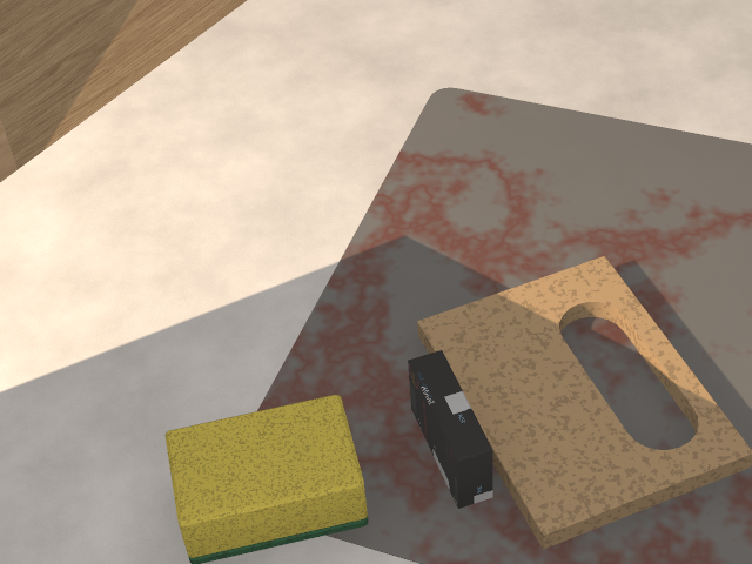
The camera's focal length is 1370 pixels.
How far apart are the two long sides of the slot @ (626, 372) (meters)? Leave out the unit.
0.041
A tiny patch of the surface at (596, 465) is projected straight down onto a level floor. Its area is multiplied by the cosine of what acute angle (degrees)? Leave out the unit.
0
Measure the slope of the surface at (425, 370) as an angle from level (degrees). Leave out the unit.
0
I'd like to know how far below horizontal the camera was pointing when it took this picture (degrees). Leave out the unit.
46
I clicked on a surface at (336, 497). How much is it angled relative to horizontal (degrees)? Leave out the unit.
89
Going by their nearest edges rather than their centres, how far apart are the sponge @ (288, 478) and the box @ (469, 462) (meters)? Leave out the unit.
0.041
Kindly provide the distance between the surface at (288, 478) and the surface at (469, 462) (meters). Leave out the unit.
0.094
